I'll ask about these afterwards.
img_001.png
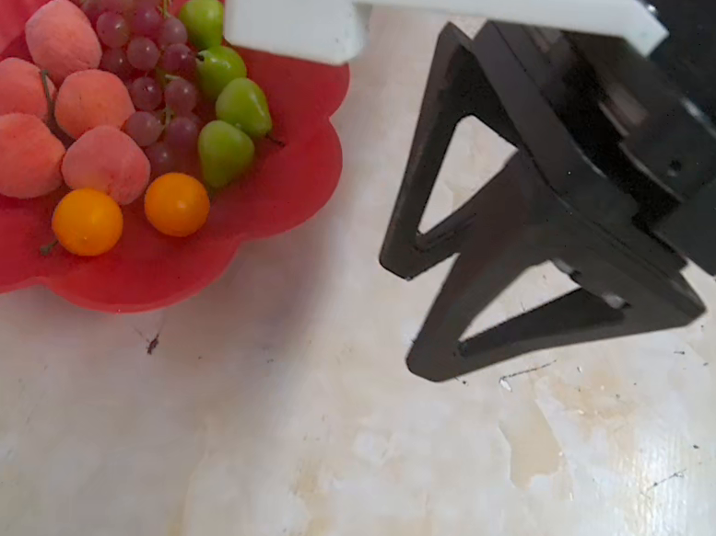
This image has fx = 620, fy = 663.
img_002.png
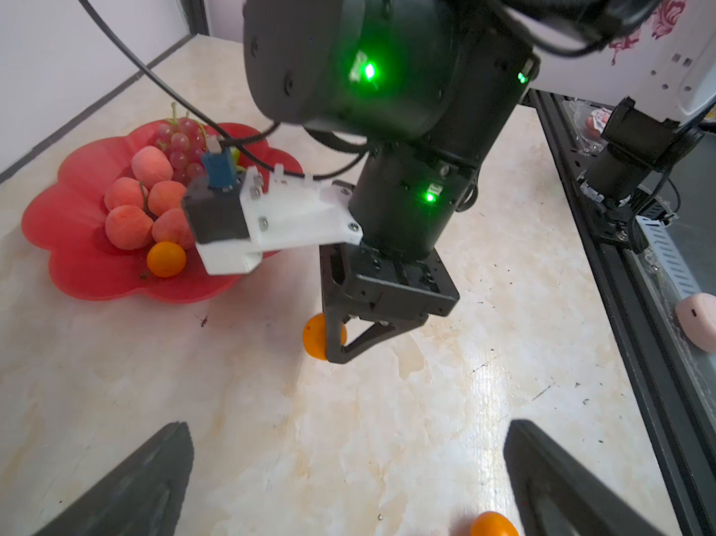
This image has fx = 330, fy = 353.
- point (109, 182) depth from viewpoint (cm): 35.2
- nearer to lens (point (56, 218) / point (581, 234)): point (56, 218)
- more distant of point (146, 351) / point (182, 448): point (146, 351)
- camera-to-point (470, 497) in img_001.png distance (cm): 28.6
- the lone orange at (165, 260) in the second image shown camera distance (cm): 30.3
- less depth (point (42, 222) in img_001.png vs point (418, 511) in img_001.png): point (418, 511) in img_001.png
